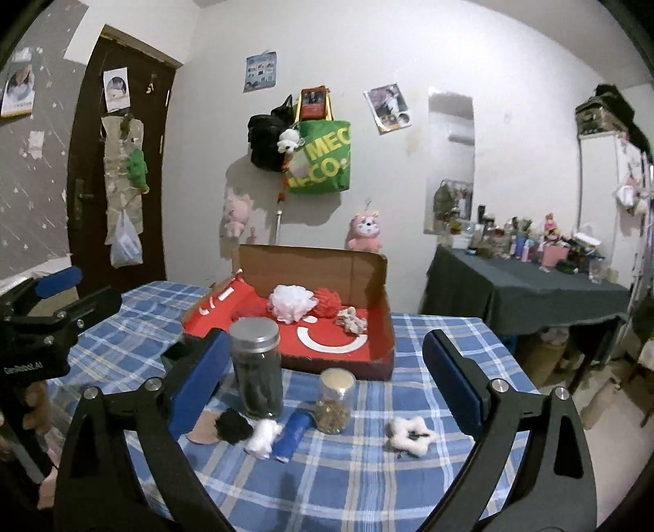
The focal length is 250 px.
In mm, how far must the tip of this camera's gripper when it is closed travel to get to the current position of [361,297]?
469

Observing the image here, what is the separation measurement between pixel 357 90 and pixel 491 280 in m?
1.197

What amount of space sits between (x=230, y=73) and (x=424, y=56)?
1230mm

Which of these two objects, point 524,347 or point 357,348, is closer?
point 357,348

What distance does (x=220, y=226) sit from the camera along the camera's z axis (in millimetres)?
1498

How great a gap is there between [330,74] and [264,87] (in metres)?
0.405

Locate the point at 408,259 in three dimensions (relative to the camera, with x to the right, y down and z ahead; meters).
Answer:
(0.477, -0.009, 1.396)

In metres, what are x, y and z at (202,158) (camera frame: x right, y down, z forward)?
(-0.789, -0.666, 1.402)

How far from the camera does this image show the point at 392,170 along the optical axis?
128.6cm

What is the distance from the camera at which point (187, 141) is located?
1.385 metres

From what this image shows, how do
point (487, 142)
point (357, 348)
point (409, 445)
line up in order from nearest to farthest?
point (409, 445) → point (357, 348) → point (487, 142)

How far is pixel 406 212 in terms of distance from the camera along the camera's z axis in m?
1.333

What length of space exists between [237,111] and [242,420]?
5.253 feet

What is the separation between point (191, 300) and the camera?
1.904 feet

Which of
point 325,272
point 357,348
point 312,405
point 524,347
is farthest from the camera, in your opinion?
point 524,347

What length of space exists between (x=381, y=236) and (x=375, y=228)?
0.353 feet

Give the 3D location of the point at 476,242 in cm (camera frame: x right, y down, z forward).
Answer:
(80.3, -10.1, 116.2)

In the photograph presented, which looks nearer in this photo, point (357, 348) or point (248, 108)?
point (357, 348)

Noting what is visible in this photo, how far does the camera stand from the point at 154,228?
146.0 centimetres

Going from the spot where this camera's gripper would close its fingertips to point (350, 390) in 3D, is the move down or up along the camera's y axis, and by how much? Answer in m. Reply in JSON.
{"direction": "down", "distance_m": 0.100}

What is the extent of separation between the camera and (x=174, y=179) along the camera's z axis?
57.61 inches

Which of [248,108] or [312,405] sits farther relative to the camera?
[248,108]

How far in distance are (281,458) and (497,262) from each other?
1.191 meters

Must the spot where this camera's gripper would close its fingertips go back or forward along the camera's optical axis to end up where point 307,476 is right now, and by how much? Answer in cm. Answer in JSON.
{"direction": "forward", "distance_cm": 6.1}

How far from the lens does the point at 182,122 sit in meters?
1.353

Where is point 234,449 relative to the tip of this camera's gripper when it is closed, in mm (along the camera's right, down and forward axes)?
(-104, 176, 83)

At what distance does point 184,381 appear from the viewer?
0.068 meters
